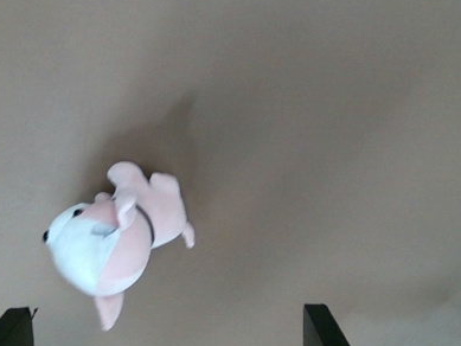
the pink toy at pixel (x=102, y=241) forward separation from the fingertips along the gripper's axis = 11.7 in
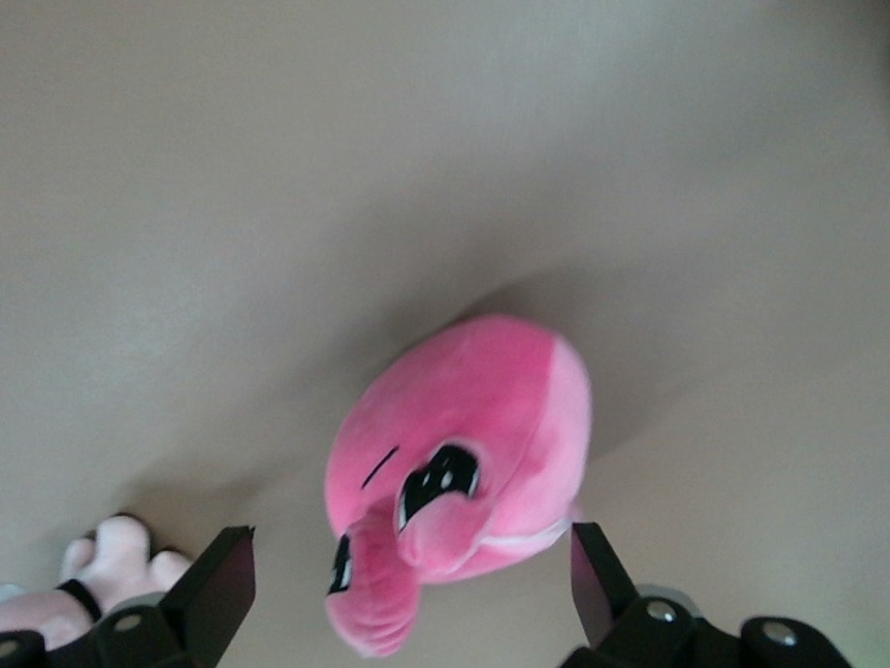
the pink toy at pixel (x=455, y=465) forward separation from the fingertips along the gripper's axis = 2.7 in
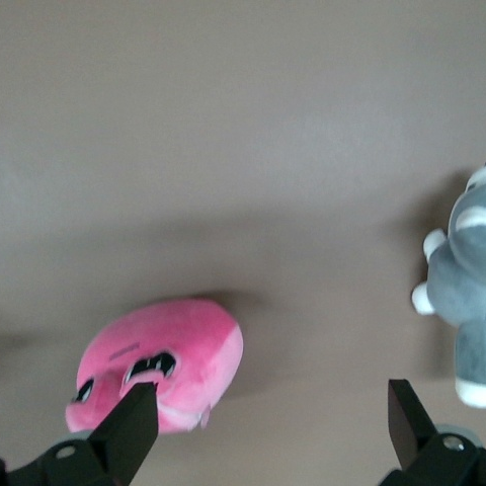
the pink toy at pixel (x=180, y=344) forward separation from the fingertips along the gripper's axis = 8.9 in
